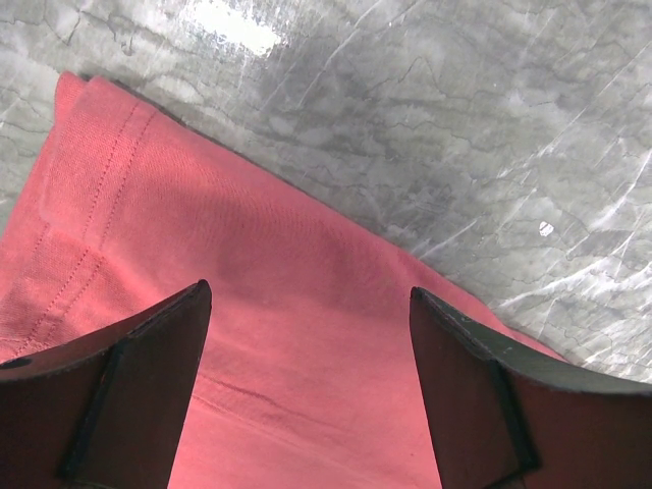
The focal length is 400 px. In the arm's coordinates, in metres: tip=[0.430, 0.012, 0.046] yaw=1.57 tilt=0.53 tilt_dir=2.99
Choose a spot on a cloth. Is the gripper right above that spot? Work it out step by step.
Cloth: pixel (134, 209)
Going straight down, the gripper lands at: (306, 274)
Gap right in the image ≈ -0.063 m
Gap up in the image ≈ 0.031 m
Image right, in the arm's axes = (cos(yaw), sin(yaw)) = (cos(1.57), sin(1.57)) = (0.001, 1.000)
Image up, in the arm's axes = (-sin(yaw), cos(yaw)) = (-1.000, 0.001)
Move = gap right * image right + gap up * image up = -0.063 * (0.001, 1.000) + 0.031 * (-1.000, 0.001) = (-0.031, -0.063) m
New position = tip + move = (0.430, 0.012) + (-0.031, -0.063) = (0.399, -0.051) m
Distance to move = sqrt((-0.031)^2 + (-0.063)^2) = 0.070 m
Lined up (within 0.02 m)? 0.070 >= 0.02, so no
